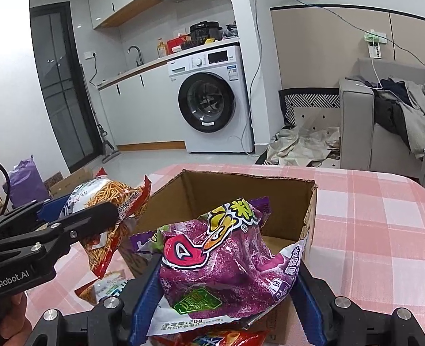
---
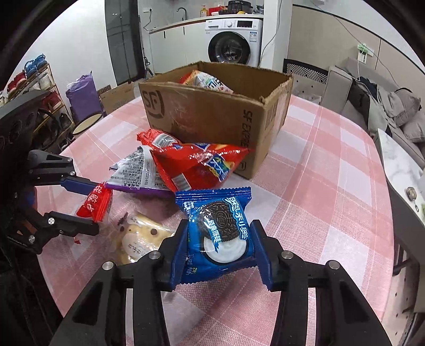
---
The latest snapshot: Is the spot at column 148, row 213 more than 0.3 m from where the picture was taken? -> No
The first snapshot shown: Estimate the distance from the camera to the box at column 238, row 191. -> 0.33 m
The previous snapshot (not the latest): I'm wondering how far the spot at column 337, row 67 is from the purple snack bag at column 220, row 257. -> 2.20 m
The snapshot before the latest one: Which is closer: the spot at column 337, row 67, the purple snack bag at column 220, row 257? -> The purple snack bag at column 220, row 257
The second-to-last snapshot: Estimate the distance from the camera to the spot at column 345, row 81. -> 1.43 m
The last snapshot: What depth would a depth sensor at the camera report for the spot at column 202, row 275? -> 0.10 m
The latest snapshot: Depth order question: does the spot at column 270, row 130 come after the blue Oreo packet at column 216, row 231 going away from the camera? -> Yes
